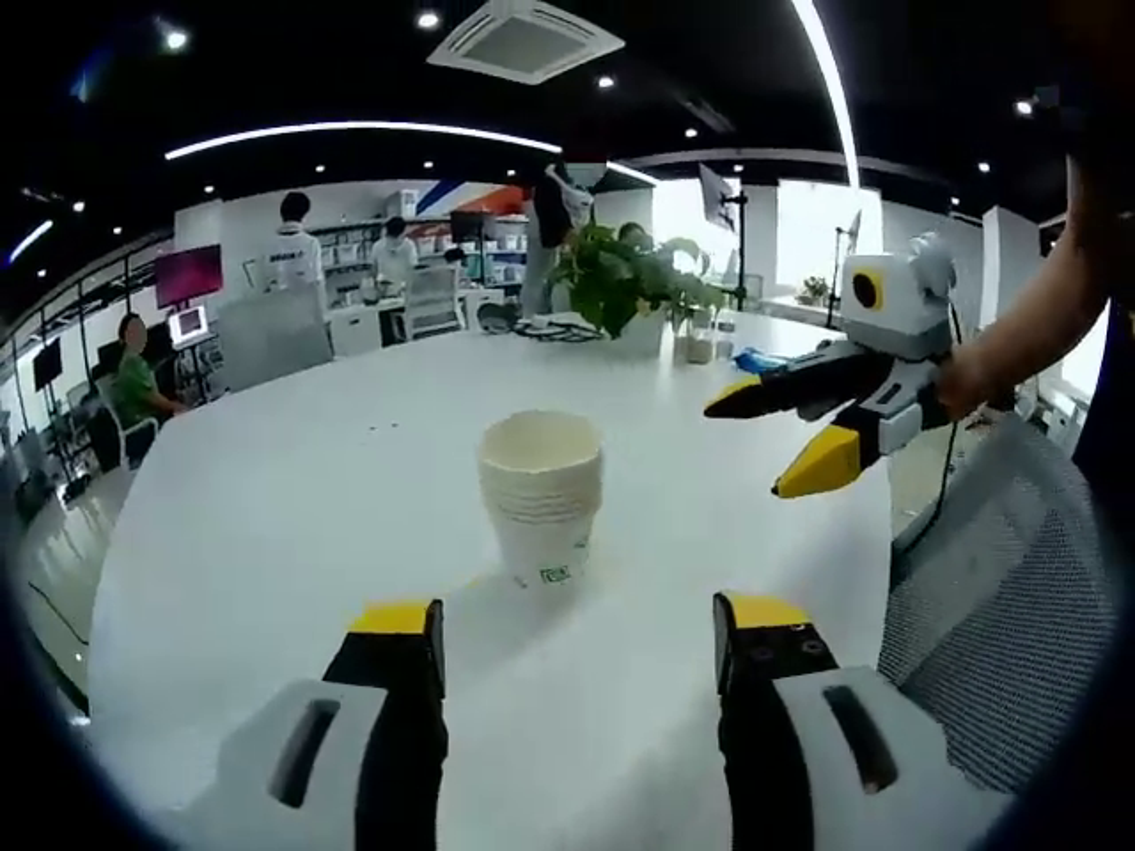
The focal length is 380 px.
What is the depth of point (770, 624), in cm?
7.9
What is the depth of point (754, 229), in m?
4.779
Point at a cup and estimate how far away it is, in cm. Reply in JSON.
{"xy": [541, 456], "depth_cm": 22.1}
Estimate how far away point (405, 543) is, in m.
0.281
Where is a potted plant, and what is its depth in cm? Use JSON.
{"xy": [625, 284], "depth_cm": 71.5}
